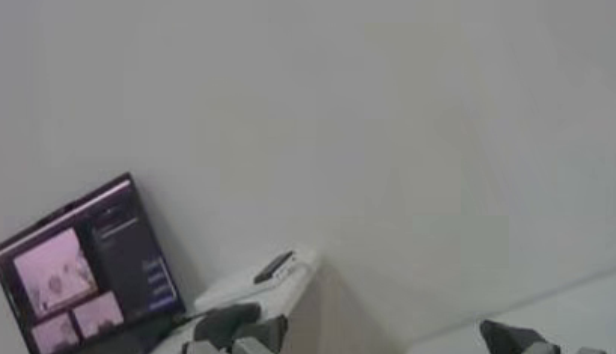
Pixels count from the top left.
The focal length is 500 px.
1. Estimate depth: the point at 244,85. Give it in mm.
Close to 764 mm.
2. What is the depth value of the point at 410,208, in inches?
The camera is 28.6 in from the point at 410,208.
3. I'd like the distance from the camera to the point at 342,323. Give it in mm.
It's about 803 mm away.
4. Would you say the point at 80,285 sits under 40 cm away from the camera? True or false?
False
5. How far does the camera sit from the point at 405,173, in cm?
Maybe 71.8 cm.
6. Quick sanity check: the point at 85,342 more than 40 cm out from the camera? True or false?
True
